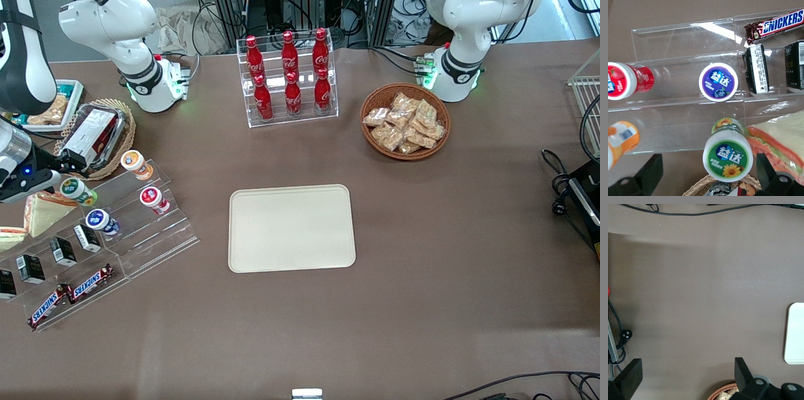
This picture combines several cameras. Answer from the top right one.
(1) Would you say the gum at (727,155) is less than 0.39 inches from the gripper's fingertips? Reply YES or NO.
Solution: NO
